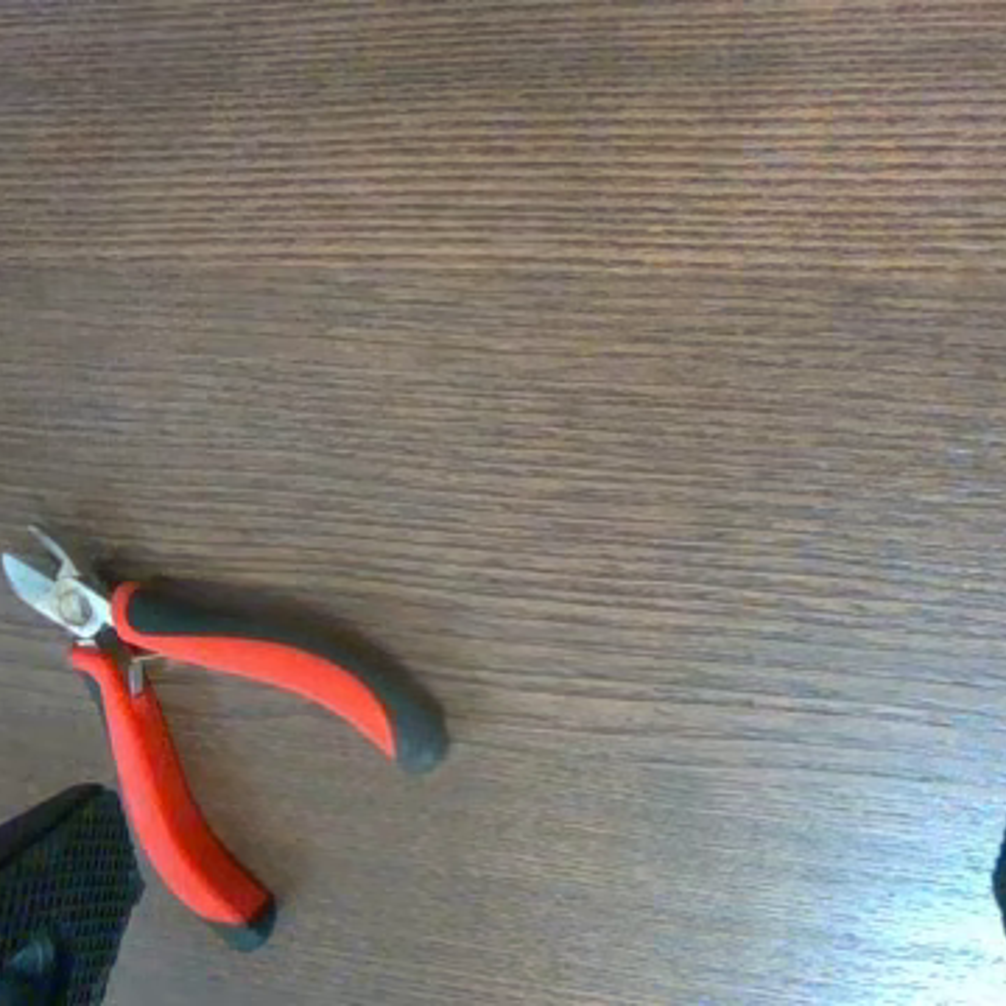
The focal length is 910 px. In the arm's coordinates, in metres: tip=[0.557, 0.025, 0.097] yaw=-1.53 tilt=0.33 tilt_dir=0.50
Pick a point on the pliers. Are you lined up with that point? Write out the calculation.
Pliers: pixel (132, 624)
Where the gripper would land: (630, 598)
Offset right in the picture ≈ -0.110 m
Offset up in the picture ≈ -0.008 m
Picture right, in the arm's axes = (cos(yaw), sin(yaw)) = (cos(-1.53), sin(-1.53)) = (0.041, -0.999)
Picture up, in the arm's axes = (-sin(yaw), cos(yaw)) = (0.999, 0.041)
Move = offset right · picture right + offset up · picture up = -0.110 · (0.041, -0.999) + (-0.008) · (0.999, 0.041) = (-0.013, 0.110) m
Goal = tip + move = (0.557, 0.025) + (-0.013, 0.110) = (0.544, 0.135) m
Distance to move = √((-0.013)² + 0.110²) = 0.111 m
Lined up (within 0.02 m)? 0.111 ≥ 0.02, so no
